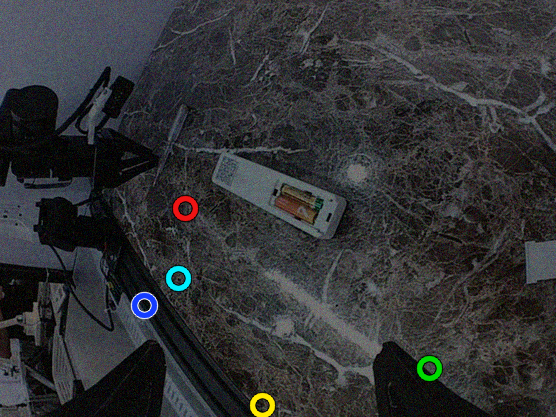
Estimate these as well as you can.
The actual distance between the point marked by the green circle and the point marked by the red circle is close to 0.322 meters.
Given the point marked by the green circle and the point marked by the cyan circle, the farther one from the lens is the point marked by the cyan circle.
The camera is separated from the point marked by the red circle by 0.373 meters.
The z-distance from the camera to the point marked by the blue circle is 0.410 meters.
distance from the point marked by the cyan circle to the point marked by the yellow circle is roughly 0.188 meters
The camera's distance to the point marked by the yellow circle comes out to 0.247 meters.
